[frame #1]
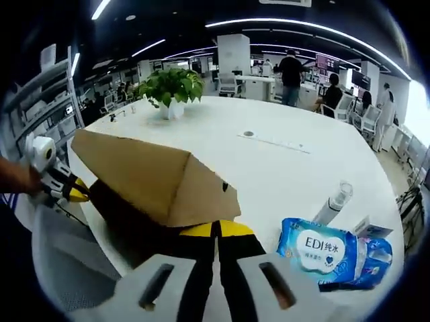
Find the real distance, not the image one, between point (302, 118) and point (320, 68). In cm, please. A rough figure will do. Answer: 266
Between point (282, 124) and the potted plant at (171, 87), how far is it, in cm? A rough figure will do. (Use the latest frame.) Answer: 57
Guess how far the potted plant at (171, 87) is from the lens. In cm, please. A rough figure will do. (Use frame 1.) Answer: 62
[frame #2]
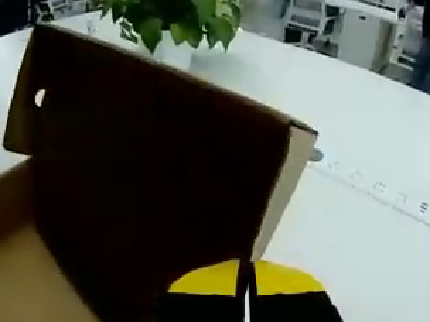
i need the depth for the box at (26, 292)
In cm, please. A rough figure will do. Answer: 27
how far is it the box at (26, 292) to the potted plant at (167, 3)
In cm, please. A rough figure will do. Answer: 61
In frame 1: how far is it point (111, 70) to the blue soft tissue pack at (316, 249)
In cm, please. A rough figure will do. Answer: 718
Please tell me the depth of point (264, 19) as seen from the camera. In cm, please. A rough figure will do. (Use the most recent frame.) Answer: 407
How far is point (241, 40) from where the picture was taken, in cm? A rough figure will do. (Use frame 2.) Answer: 105
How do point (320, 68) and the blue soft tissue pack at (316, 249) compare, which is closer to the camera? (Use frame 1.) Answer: blue soft tissue pack at (316, 249)
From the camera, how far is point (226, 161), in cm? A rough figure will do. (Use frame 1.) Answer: 42
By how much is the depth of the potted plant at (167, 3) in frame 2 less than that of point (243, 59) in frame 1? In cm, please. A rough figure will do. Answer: 377
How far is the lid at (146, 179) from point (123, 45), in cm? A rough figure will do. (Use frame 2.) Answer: 91
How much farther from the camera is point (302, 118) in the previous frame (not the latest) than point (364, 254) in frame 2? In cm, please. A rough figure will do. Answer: 36
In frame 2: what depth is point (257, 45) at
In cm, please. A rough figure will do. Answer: 101
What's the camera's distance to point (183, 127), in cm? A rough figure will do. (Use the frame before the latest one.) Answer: 65
